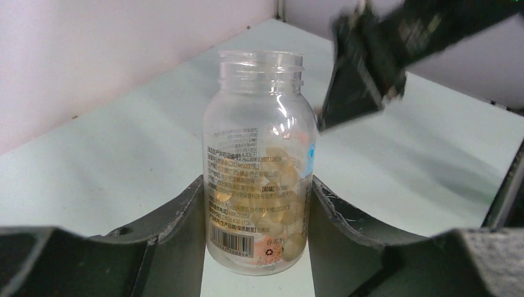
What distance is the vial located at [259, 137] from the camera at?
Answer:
0.099 meters.
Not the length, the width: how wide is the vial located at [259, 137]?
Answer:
0.046 meters.
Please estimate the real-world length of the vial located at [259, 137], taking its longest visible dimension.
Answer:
0.089 meters.
